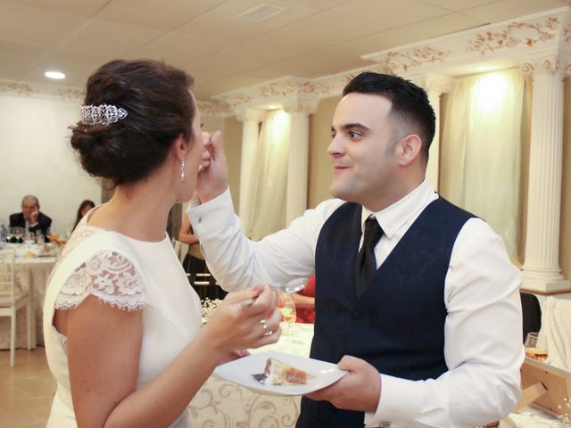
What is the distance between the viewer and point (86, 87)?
1370 millimetres

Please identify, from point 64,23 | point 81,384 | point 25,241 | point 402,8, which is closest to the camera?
point 81,384

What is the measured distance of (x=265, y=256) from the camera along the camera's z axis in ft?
6.25

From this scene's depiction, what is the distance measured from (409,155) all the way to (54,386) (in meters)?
2.57

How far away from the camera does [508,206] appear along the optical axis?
18.6 feet

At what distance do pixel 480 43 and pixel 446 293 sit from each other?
470 centimetres

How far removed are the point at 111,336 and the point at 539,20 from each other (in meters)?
4.89

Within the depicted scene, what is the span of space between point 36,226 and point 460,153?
562 centimetres

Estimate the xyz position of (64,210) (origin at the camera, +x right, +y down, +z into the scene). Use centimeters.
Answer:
(-371, -5, 986)

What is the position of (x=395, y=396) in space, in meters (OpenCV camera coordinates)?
(0.25, 0.42, 1.34)

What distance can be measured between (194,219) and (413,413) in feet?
2.69

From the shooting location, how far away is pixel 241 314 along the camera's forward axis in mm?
1144

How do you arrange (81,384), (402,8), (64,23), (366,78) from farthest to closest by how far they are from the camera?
(64,23) > (402,8) > (366,78) > (81,384)

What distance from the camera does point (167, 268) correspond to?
1.45 meters

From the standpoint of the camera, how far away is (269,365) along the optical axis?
4.49 ft

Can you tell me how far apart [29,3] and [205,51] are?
6.56 ft

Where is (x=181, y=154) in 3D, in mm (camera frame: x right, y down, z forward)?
(-245, -140, 1385)

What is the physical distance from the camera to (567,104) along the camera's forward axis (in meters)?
5.34

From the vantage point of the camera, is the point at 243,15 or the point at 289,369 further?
the point at 243,15

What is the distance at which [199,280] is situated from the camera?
24.4ft

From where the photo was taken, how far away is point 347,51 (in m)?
6.38

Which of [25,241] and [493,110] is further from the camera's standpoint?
[25,241]
